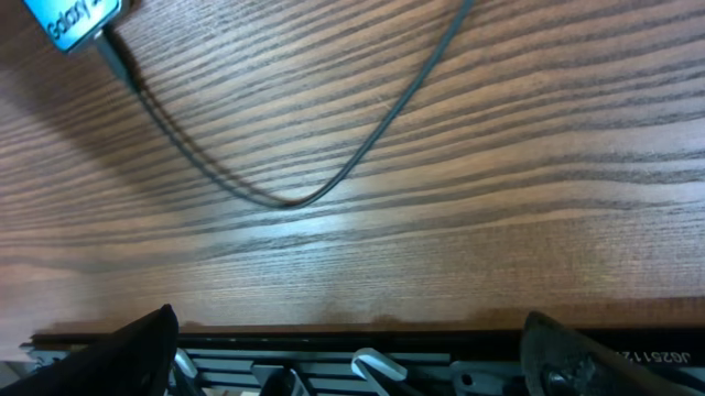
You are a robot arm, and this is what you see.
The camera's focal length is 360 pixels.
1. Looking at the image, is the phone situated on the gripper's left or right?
left
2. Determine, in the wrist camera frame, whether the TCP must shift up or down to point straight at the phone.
up
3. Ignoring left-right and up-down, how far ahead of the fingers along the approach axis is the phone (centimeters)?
15.1 centimeters
